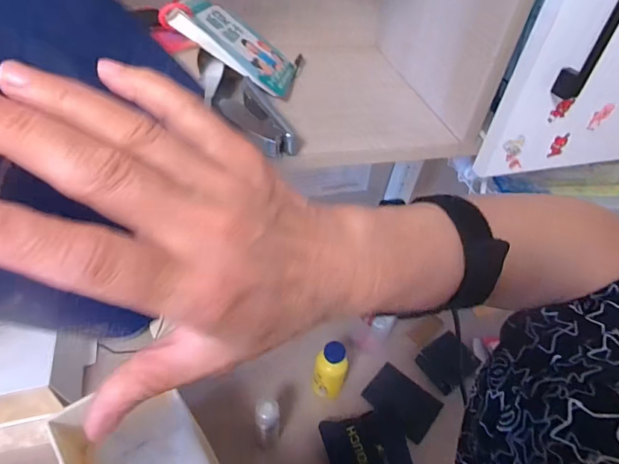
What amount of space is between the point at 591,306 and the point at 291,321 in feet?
0.63

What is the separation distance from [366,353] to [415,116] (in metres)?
0.51

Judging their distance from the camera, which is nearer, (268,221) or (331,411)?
(268,221)

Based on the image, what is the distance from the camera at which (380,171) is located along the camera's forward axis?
0.83 meters

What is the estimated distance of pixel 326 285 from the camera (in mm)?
186

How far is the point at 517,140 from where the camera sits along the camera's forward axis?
431 millimetres

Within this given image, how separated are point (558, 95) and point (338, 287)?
0.34 m

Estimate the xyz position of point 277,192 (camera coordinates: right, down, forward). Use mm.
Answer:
(-14, -17, 181)

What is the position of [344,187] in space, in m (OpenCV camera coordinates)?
(0.069, -0.089, 0.840)

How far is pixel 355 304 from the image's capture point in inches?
7.85

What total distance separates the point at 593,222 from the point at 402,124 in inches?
10.25

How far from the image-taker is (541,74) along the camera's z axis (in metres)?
0.38

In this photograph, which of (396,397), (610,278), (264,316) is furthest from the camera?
(396,397)

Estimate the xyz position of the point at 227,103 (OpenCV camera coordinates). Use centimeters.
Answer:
(-8.6, -13.5, 44.2)

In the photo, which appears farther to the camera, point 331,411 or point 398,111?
point 331,411

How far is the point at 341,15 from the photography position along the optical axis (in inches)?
24.09

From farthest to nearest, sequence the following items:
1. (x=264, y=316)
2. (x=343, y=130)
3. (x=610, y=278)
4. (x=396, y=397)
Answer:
(x=396, y=397)
(x=343, y=130)
(x=610, y=278)
(x=264, y=316)

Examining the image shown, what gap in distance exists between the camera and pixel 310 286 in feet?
0.59

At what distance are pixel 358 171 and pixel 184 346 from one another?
69.4 cm

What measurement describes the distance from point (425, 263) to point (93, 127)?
157mm

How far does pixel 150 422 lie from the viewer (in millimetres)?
532

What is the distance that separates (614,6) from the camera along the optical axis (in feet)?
1.09

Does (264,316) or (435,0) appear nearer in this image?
(264,316)
